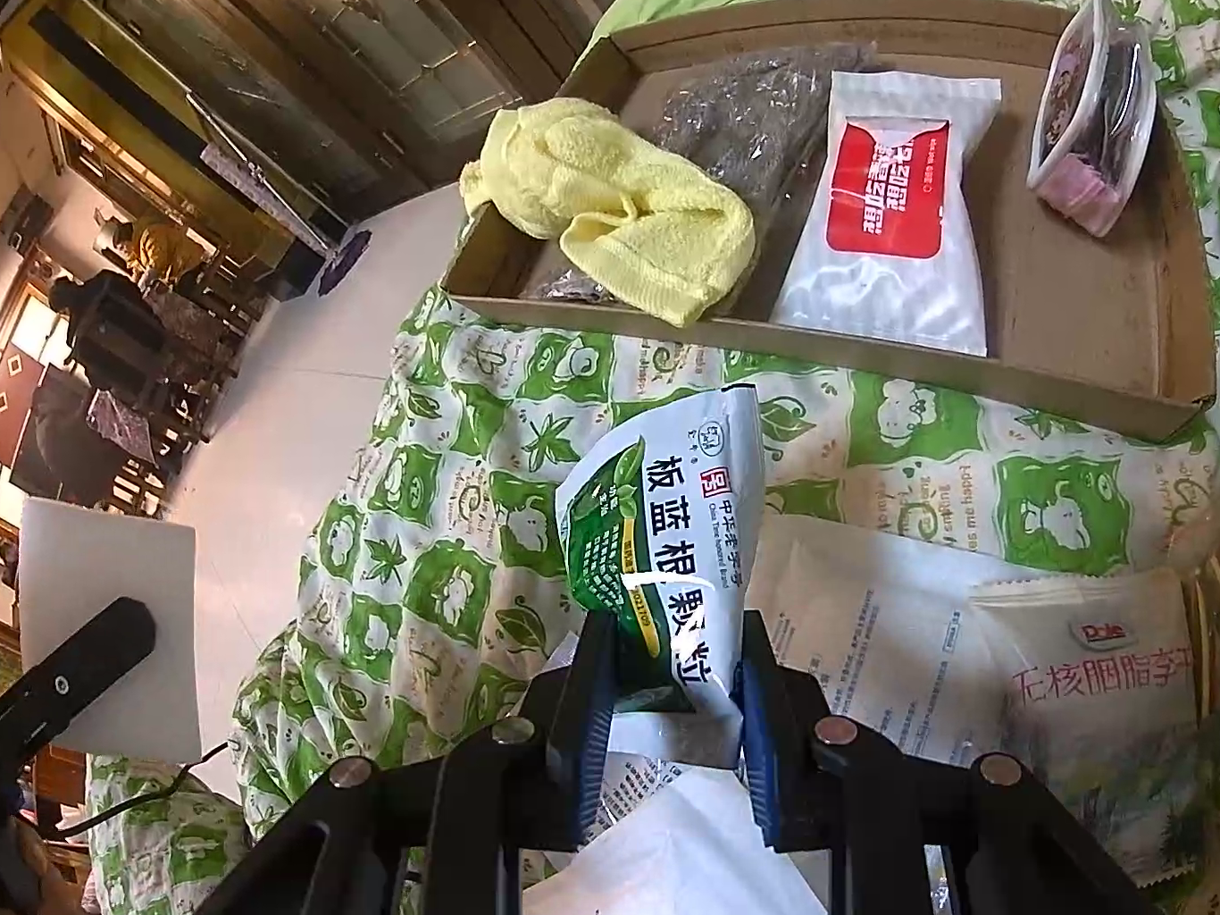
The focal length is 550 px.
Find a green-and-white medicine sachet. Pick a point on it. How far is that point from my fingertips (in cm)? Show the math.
Where the fingertips would meet: pixel (682, 634), depth ≈ 12.9 cm
Green-and-white medicine sachet: pixel (672, 533), depth ≈ 11.2 cm
Forward = object depth - fingertip depth = 11.2 - 12.9 = -1.7 cm
Right of the fingertips ≈ -0.2 cm
Down from the fingertips ≈ -2.6 cm
Distance = √(forward² + right² + down²) = √((-1.7)² + (-0.2)² + (-2.6)²) = 3.1 cm
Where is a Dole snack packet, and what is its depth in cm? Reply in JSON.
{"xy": [1100, 667], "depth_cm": 9.9}
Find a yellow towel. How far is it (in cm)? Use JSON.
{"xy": [627, 211], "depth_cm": 18.2}
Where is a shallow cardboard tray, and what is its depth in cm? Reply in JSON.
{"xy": [1091, 327], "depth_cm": 14.2}
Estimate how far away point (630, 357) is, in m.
0.22
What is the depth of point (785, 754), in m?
0.07
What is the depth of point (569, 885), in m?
0.14
